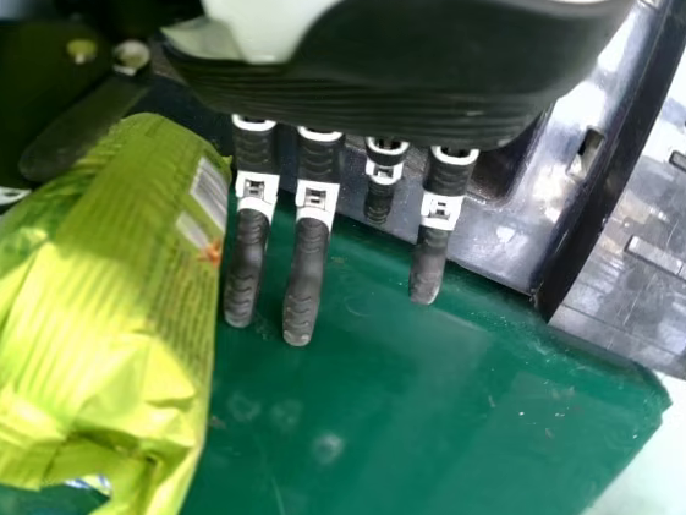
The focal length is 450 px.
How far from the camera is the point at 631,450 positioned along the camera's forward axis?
145mm

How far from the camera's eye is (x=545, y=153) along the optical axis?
7.73 inches

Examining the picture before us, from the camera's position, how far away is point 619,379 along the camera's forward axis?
19.5 cm

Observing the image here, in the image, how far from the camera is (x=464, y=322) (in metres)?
0.20

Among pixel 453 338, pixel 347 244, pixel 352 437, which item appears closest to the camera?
pixel 352 437

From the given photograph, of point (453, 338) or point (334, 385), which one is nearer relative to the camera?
point (334, 385)

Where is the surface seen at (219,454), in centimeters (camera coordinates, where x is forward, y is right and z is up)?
(9.8, -2.9, -4.7)

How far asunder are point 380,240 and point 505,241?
64 mm

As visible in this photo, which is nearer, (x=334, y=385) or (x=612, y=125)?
(x=334, y=385)

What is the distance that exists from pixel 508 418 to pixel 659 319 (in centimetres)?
10.2

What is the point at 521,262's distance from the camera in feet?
0.72

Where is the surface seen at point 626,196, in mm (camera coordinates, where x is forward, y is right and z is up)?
(165, 120, 24)

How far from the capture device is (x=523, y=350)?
0.628 feet

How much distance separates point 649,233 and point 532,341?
0.243 ft

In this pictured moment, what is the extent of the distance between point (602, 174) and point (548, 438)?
0.12 metres

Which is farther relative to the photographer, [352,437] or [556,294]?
[556,294]

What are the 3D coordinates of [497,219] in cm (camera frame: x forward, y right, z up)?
(21.4, 7.6, 1.8)

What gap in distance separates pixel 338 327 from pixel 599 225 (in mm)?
121

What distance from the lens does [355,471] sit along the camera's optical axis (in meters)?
0.11

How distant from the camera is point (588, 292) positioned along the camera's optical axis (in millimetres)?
184

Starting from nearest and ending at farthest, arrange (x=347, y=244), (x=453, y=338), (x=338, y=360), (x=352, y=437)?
1. (x=352, y=437)
2. (x=338, y=360)
3. (x=453, y=338)
4. (x=347, y=244)

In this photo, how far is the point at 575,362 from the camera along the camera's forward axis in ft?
0.65

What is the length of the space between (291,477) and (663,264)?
0.18 metres
